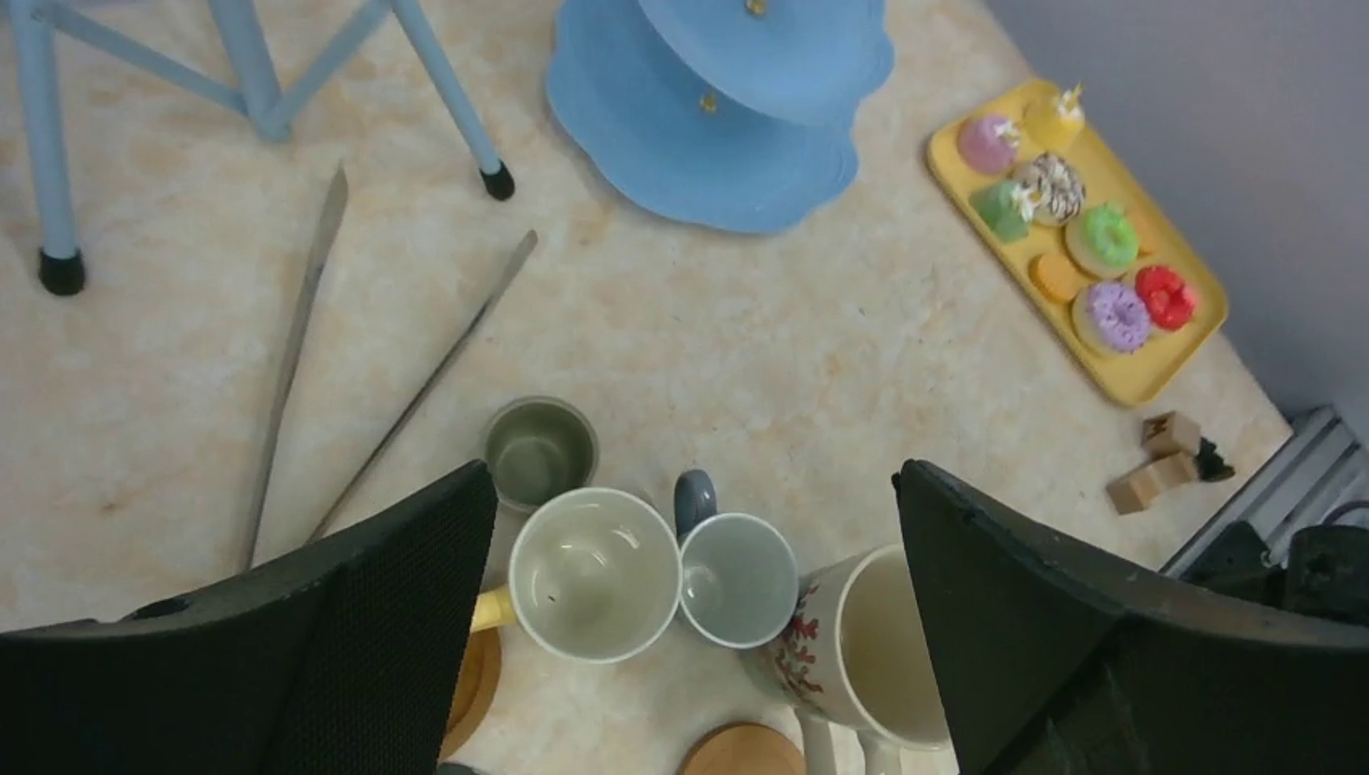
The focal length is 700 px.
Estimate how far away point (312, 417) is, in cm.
40.1
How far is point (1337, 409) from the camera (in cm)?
69.9
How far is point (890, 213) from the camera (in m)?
0.60
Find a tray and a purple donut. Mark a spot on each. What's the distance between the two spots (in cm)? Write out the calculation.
Tray: pixel (1134, 375), depth ≈ 62.7 cm
Purple donut: pixel (1114, 307), depth ≈ 60.8 cm
Offset across the image ≈ 6.6 cm
Depth offset = 62.7 - 60.8 = 1.9 cm
Total distance = √(offset across the image² + depth offset²) = √(6.6² + 1.9²) = 6.9 cm
